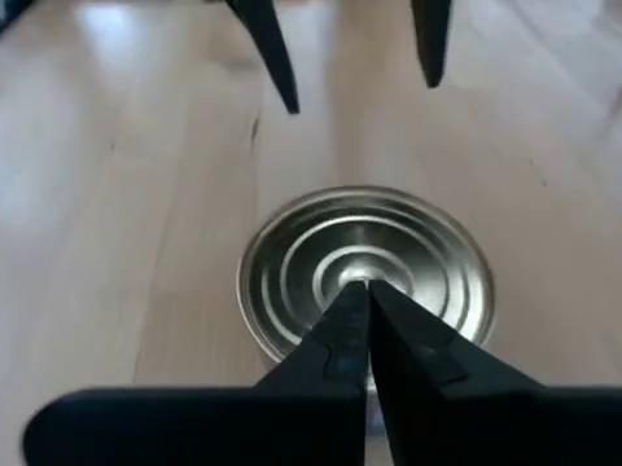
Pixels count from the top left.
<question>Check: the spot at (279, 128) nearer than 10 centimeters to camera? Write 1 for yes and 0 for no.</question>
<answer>0</answer>
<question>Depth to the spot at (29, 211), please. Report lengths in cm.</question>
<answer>About 22.8 centimeters.</answer>
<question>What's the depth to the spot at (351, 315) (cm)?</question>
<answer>About 8.2 centimeters.</answer>
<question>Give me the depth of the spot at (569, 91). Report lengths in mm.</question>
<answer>About 304 millimeters.</answer>
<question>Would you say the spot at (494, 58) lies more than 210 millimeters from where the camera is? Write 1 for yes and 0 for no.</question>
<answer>1</answer>
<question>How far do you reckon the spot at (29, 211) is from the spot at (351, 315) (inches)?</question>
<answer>About 8.6 inches.</answer>
